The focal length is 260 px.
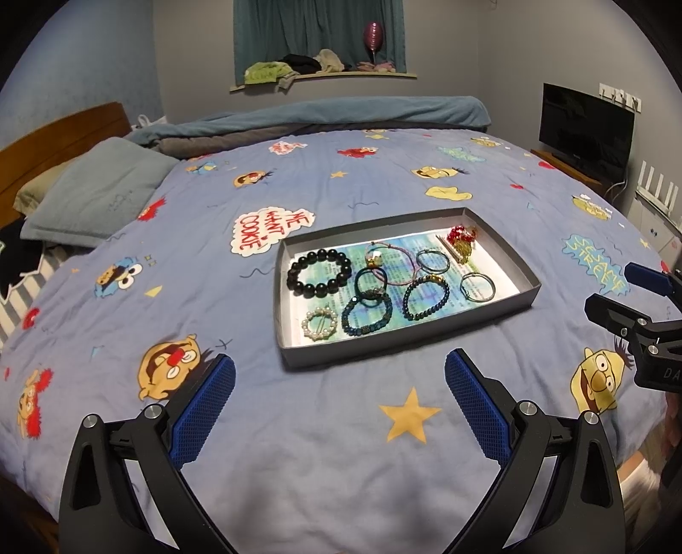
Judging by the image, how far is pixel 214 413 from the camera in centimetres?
8.2

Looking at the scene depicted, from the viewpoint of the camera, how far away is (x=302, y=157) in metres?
0.76

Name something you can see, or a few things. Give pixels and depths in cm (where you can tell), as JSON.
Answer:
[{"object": "shallow grey tray", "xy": [522, 266], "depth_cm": 27.1}, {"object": "black bead bracelet", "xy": [319, 272]}, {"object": "grey pillow", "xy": [99, 191]}, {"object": "folded blue blanket", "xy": [323, 114], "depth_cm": 100.8}, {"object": "TV", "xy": [586, 127]}, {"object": "silver bangle", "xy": [478, 287]}]

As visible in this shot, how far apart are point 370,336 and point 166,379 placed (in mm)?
223

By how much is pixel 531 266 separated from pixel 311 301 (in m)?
0.32

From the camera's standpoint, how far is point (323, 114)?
1.01 m

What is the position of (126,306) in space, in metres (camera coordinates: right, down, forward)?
(-0.340, 0.039, 0.312)

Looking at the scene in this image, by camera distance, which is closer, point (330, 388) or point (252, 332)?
point (330, 388)

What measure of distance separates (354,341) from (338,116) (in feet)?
3.68

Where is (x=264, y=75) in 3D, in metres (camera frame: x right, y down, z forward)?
(-0.616, -1.663, 1.563)

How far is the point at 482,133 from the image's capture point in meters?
1.00

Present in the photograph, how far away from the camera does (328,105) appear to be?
100.5 cm

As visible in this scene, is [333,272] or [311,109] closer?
[333,272]

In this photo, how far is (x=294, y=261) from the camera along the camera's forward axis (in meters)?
0.37

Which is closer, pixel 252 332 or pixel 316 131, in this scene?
pixel 252 332

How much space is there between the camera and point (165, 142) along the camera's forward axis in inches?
35.39

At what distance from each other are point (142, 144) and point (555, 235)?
1577 millimetres

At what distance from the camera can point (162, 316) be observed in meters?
0.30
